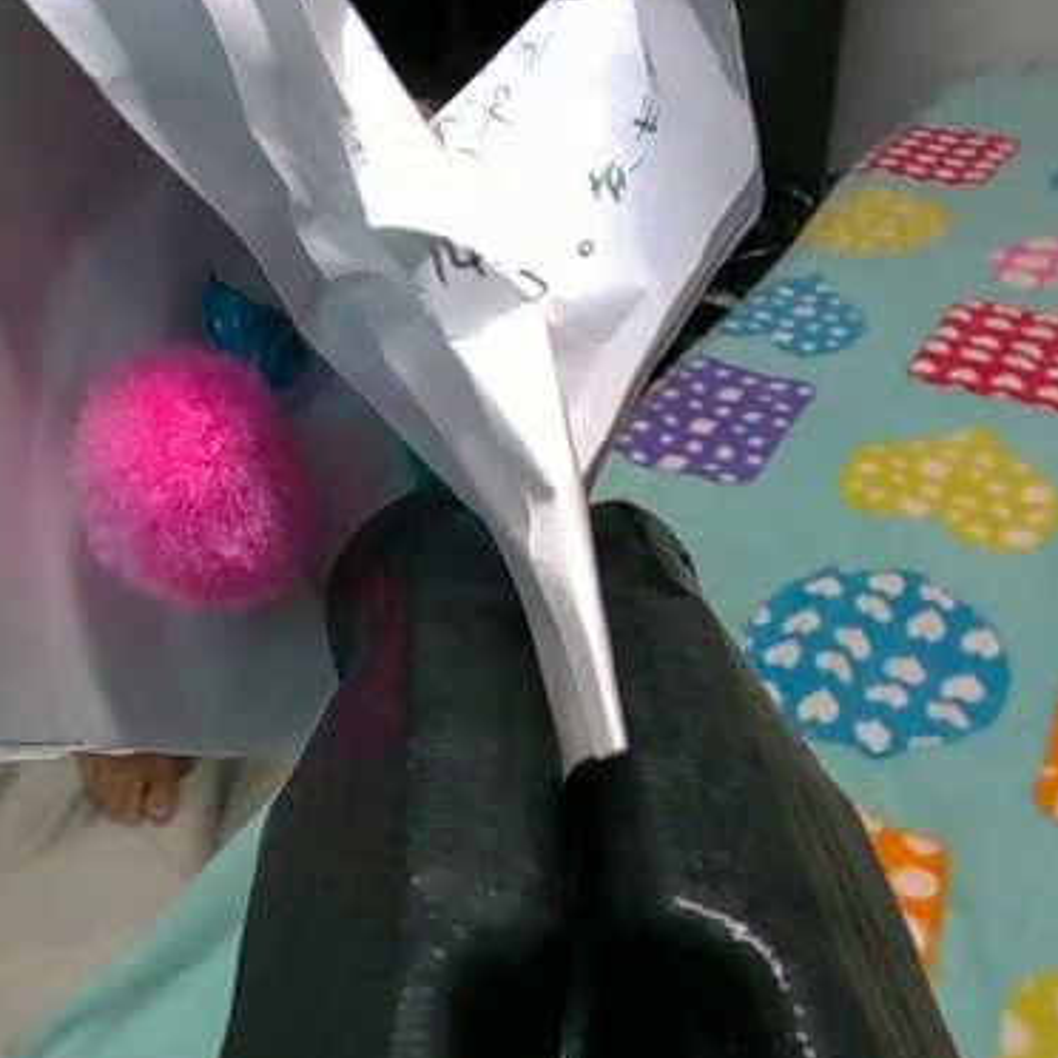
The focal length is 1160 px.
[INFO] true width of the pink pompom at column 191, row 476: 0.8 inches
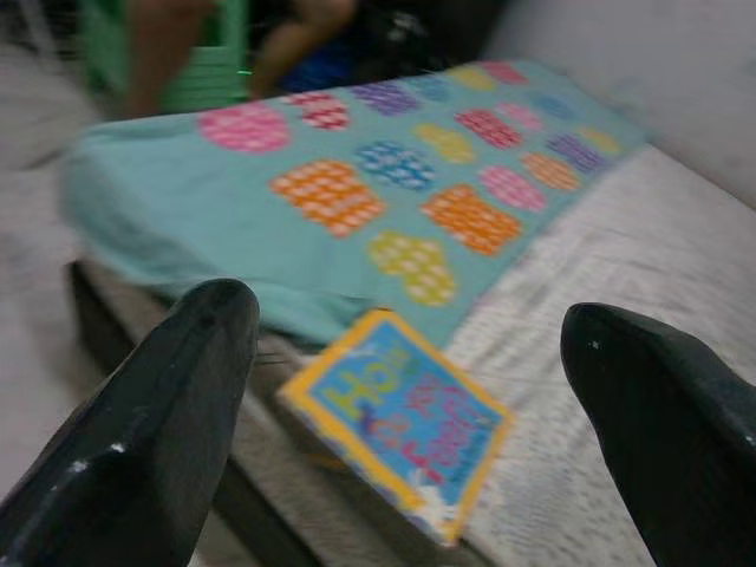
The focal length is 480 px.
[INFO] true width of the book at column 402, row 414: 7.3 inches
